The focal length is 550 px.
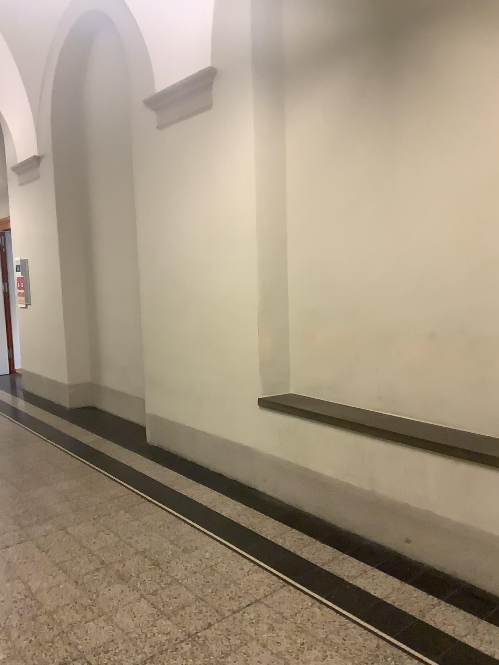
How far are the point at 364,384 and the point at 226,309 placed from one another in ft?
3.93

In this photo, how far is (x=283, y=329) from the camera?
402 centimetres

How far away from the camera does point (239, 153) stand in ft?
12.8

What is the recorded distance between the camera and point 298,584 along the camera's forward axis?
277cm

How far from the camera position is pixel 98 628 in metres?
2.46

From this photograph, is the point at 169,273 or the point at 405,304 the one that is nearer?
the point at 405,304

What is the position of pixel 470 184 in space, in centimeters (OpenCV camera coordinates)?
(115, -73, 285)

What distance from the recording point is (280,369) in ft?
13.3

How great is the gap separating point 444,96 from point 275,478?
262cm

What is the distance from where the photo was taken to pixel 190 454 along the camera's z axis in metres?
4.67

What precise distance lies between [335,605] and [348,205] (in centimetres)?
227

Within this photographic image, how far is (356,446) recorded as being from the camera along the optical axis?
10.8 ft

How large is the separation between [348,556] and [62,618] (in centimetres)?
149

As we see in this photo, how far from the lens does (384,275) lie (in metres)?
3.32

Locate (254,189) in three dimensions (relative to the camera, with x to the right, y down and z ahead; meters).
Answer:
(0.04, -0.93, 3.76)

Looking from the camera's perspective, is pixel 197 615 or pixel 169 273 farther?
pixel 169 273

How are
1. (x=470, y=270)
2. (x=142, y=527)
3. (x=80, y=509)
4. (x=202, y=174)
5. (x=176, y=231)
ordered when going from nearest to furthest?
1. (x=470, y=270)
2. (x=142, y=527)
3. (x=80, y=509)
4. (x=202, y=174)
5. (x=176, y=231)

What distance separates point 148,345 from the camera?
493 centimetres

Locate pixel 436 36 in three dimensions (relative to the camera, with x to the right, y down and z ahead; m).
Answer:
(1.00, -1.53, 2.92)

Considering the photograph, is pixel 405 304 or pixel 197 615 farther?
pixel 405 304

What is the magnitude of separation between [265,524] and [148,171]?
3.11m

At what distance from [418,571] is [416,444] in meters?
0.65

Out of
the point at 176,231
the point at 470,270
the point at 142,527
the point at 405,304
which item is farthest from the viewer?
the point at 176,231
